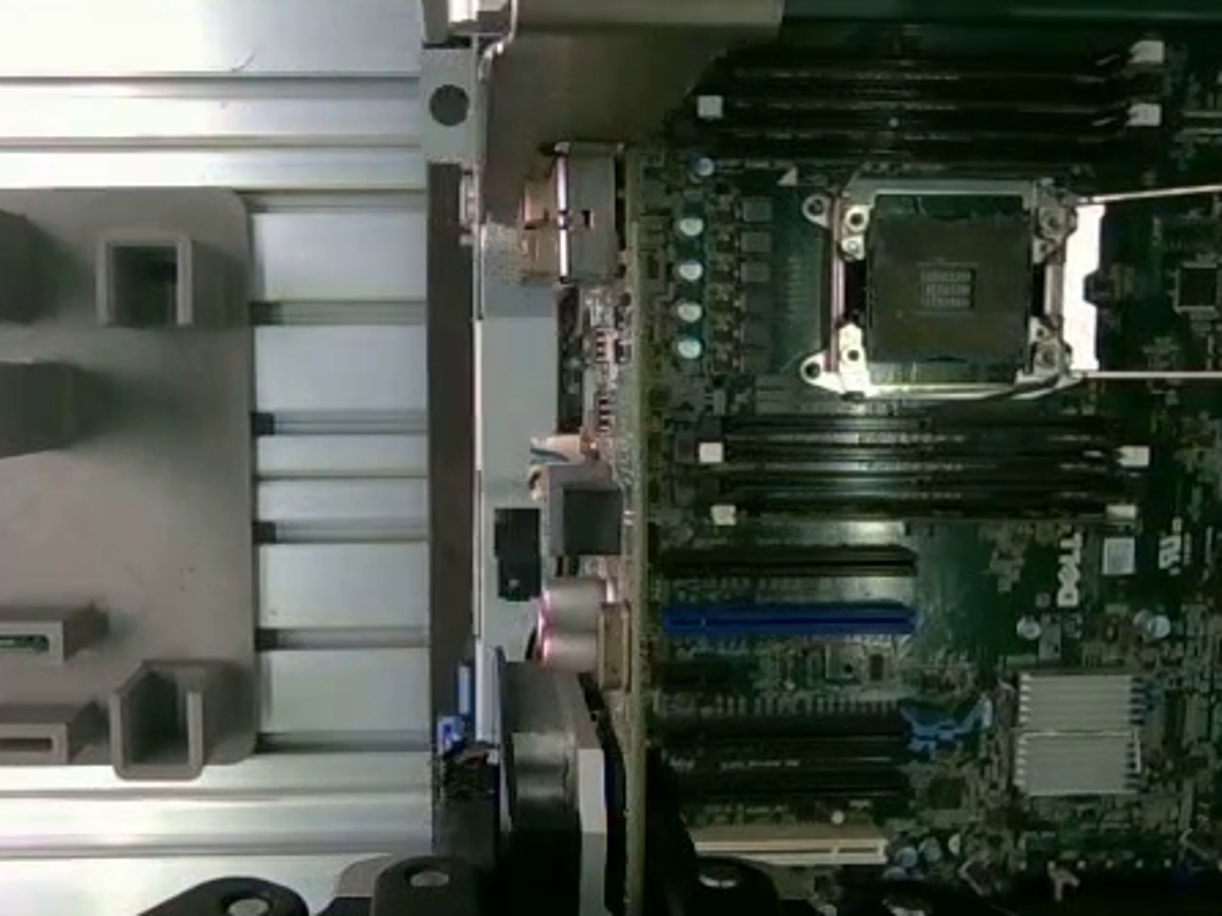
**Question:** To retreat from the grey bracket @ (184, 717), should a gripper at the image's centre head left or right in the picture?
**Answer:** right

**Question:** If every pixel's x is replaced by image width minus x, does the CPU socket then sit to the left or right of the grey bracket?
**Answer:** left

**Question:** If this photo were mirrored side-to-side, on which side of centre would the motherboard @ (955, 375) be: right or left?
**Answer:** left

